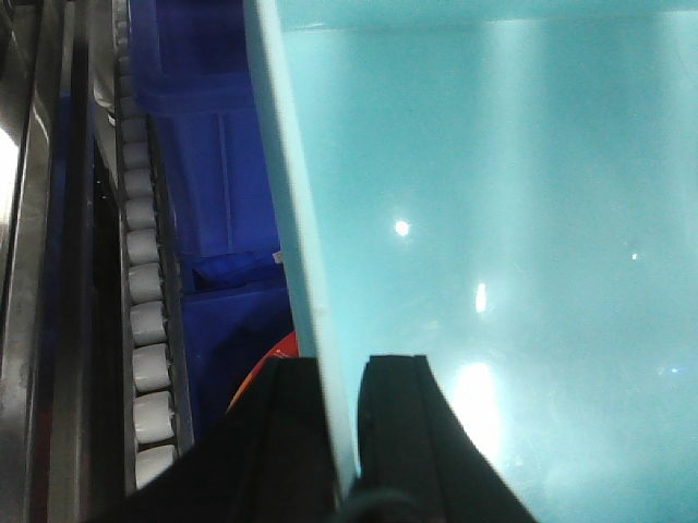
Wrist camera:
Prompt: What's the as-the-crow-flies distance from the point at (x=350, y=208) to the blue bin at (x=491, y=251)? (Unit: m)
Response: 0.059 meters

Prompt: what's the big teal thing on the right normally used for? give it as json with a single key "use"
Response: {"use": "holding or carrying items"}

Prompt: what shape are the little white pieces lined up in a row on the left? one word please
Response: cylindrical

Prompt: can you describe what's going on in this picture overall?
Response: a black gripper is positioned at the edge of a shiny teal container that fills most of the right side. to the left there are dark blue plastic bins, a row of small white rollers and some metal rails. a bit of something red and orange peeks out just above the gripper.

